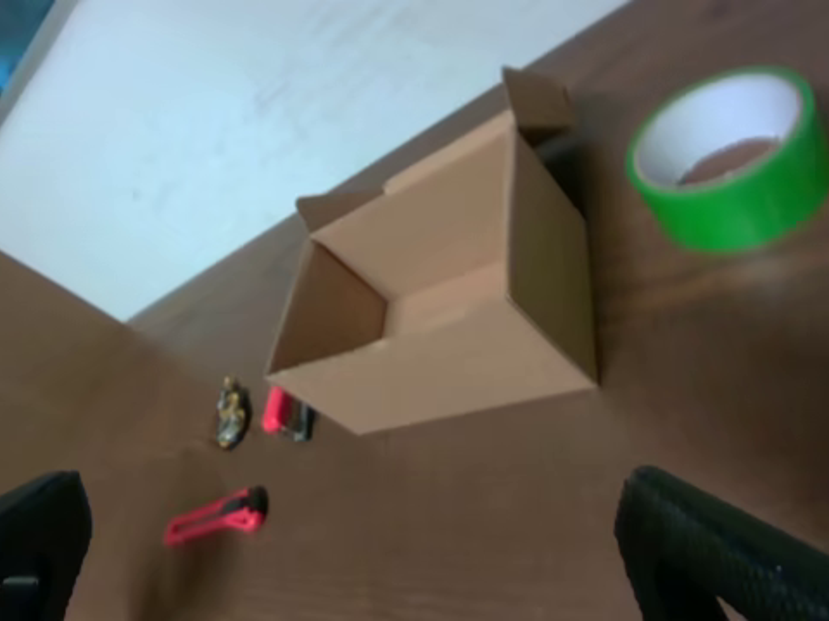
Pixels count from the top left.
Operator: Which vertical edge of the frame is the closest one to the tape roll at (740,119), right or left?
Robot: Right
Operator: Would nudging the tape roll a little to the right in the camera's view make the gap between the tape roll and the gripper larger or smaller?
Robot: Larger
